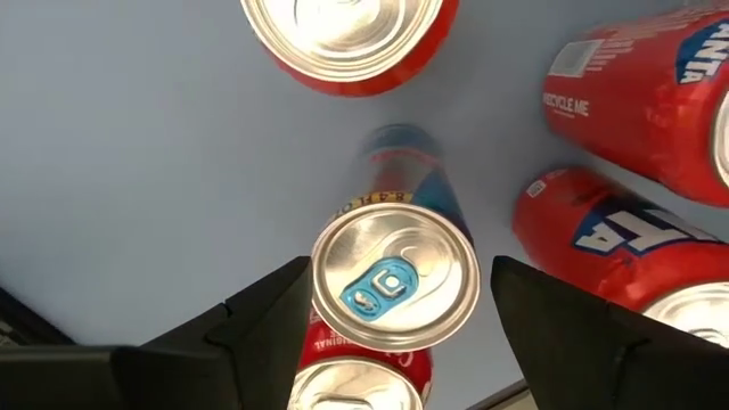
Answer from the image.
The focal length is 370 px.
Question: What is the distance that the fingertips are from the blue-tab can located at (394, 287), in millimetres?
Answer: ~5 millimetres.

